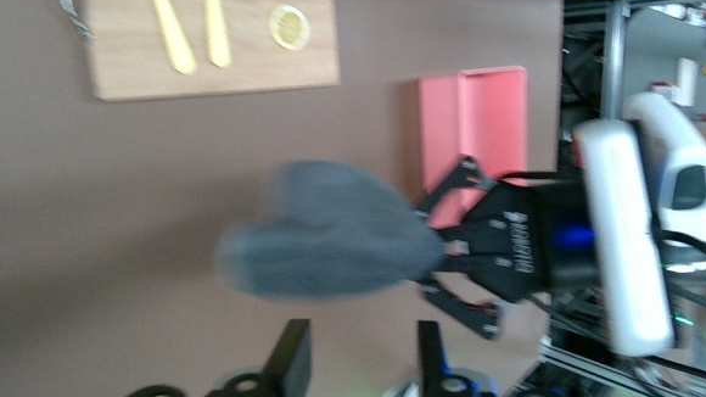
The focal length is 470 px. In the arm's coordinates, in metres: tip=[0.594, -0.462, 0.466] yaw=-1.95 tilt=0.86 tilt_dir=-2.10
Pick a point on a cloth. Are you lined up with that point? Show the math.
Cloth: pixel (329, 246)
Going straight down, the gripper lands at: (28, 174)
Error right in the image ≈ 0.084 m
Error up in the image ≈ -0.016 m
Image right, in the arm's axes = (cos(yaw), sin(yaw)) = (cos(-1.95), sin(-1.95)) = (-0.370, -0.929)
Image up, in the arm's axes = (-sin(yaw), cos(yaw)) = (0.929, -0.370)
Move = error right × image right + error up × image up = 0.084 × (-0.370, -0.929) + (-0.016) × (0.929, -0.370) = (-0.046, -0.072) m
Target = tip + move = (0.594, -0.462) + (-0.046, -0.072) = (0.548, -0.534) m
Length of the move = √((-0.046)² + (-0.072)²) = 0.085 m
Lined up (within 0.02 m)? 0.085 ≥ 0.02, so no
